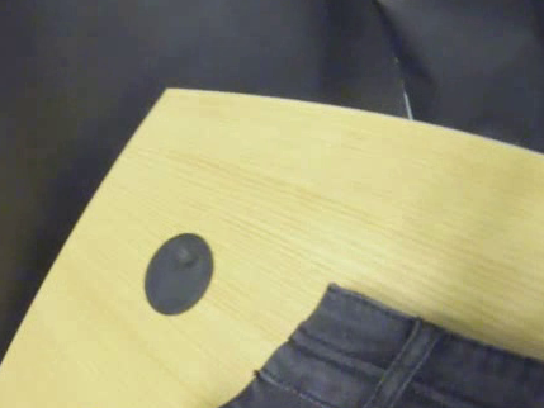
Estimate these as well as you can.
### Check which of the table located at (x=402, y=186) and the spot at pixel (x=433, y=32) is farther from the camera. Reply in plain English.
The farther one is the spot at pixel (x=433, y=32).

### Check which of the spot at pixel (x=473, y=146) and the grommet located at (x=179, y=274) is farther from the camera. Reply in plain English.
The farther one is the grommet located at (x=179, y=274).

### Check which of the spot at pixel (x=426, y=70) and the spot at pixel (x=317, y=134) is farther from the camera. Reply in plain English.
The farther one is the spot at pixel (x=426, y=70).

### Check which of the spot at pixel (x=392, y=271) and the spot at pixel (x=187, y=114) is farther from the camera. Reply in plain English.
The farther one is the spot at pixel (x=187, y=114).

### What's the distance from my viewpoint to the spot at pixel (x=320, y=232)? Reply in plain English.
Somewhere near 203 millimeters.

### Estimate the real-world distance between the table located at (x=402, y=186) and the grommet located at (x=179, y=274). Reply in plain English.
Just about 137 millimeters.

